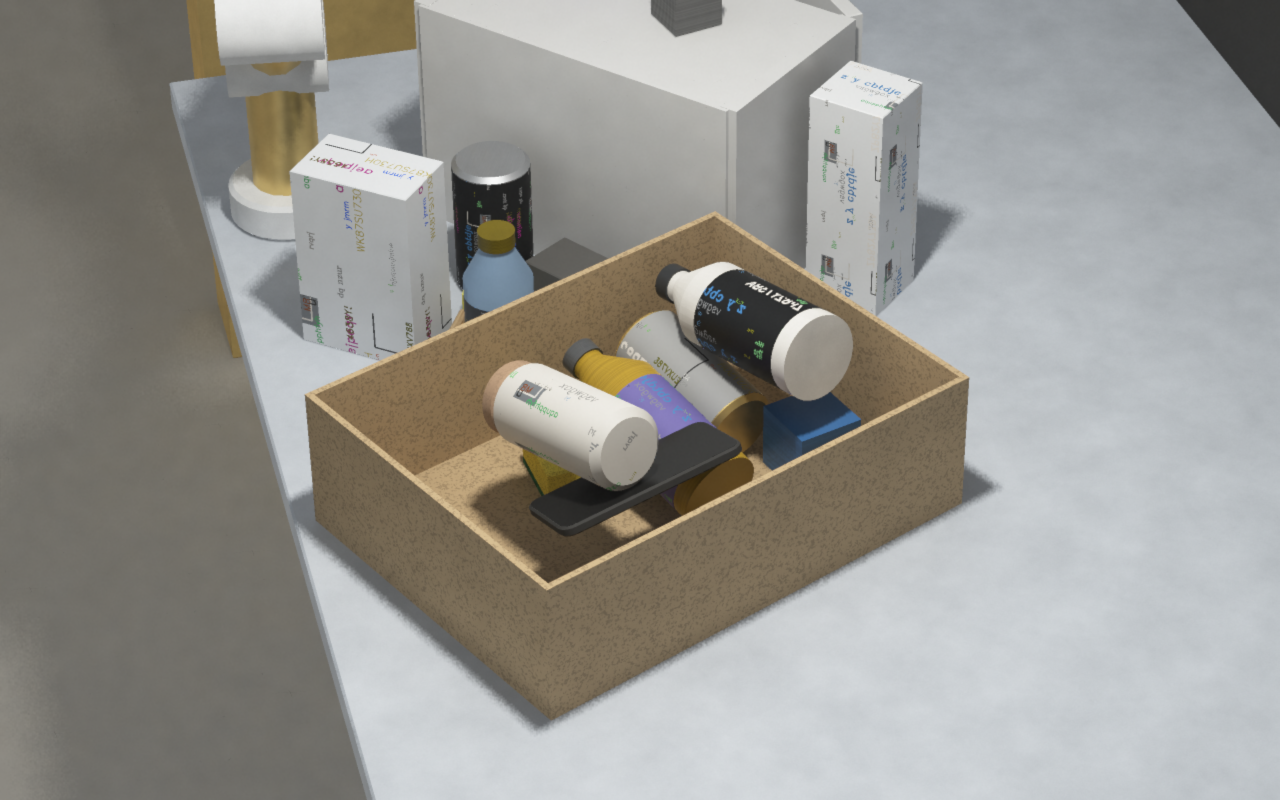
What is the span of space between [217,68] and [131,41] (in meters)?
0.990

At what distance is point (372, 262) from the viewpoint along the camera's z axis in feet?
8.681

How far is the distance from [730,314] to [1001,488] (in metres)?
0.255

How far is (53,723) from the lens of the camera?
375.9cm

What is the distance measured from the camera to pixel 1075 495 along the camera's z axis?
254.6cm

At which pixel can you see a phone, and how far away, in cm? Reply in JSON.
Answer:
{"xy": [663, 475], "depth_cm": 239.3}

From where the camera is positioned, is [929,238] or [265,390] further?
[929,238]

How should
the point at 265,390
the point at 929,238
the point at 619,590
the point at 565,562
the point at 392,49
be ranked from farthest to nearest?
the point at 392,49
the point at 929,238
the point at 265,390
the point at 565,562
the point at 619,590

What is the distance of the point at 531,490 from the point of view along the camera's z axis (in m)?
2.554

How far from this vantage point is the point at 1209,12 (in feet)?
10.186

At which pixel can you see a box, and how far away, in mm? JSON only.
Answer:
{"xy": [863, 183], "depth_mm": 2678}

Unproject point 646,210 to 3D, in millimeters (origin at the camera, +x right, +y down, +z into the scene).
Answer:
(5, -157, 2723)

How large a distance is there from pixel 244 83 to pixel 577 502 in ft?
1.909

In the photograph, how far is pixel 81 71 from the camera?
4961 mm

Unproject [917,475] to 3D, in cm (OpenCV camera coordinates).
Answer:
(21.0, 5.7, 248.6)

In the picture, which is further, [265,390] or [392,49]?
[392,49]

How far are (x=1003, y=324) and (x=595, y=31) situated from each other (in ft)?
1.372

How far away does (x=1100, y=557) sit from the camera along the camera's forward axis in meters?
2.484

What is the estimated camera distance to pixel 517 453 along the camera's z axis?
2.593 meters
